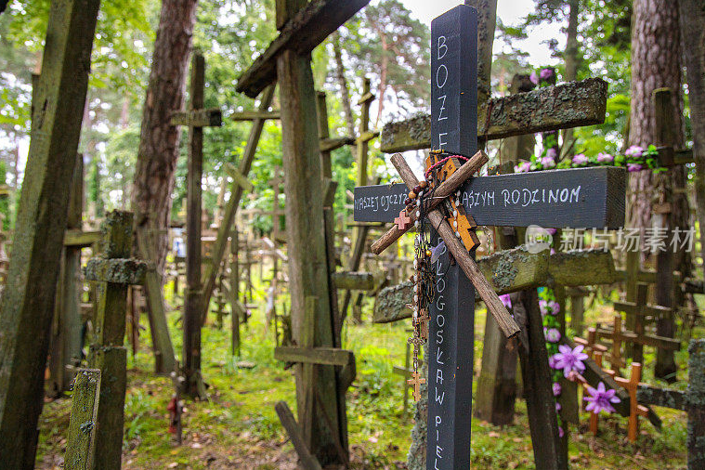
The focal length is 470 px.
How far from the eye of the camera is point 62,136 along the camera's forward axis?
9.72ft

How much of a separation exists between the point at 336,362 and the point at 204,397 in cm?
260

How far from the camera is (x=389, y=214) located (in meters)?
2.14

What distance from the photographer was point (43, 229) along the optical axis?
2909mm

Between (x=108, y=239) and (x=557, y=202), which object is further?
(x=108, y=239)

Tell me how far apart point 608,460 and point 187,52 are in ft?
25.9

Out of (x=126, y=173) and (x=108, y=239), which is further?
(x=126, y=173)

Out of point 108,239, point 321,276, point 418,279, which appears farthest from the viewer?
point 321,276

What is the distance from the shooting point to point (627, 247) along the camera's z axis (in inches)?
311

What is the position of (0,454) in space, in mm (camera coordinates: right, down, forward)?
(-2041, 1275, 2725)

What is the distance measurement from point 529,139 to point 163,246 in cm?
610

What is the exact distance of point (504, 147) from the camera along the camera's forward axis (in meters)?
4.06

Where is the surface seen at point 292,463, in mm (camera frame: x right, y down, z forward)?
(-495, 1881, 3821)

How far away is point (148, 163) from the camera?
24.1 ft

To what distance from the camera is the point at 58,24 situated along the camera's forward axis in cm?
302

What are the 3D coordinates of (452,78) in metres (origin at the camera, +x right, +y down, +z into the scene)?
(0.40, -0.62, 1.86)

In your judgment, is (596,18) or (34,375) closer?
(34,375)

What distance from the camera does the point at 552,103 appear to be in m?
1.94

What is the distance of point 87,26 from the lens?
3072 millimetres

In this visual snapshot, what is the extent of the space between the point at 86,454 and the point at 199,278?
3905 mm

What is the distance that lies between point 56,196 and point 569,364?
12.0 ft

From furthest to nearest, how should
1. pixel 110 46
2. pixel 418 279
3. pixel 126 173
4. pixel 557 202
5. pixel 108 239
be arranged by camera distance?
pixel 126 173 → pixel 110 46 → pixel 108 239 → pixel 418 279 → pixel 557 202

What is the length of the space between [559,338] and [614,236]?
9.56 meters
